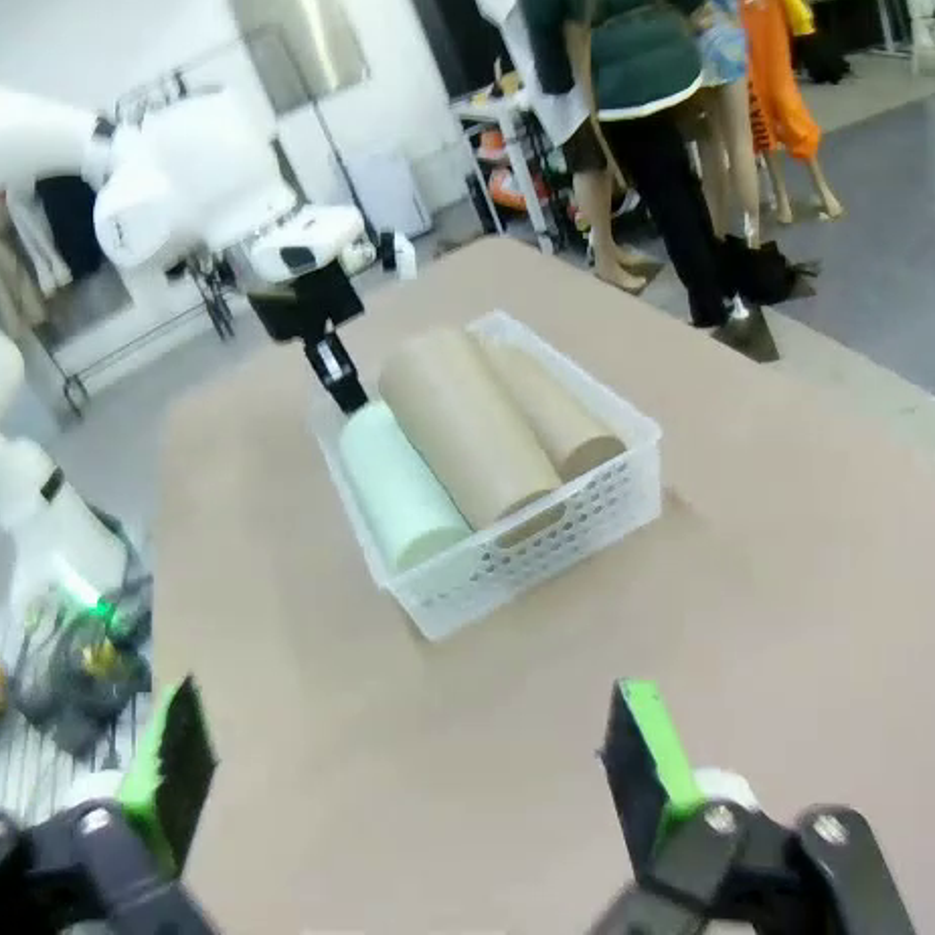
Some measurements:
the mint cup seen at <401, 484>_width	0.06 m
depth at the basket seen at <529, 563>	0.49 m
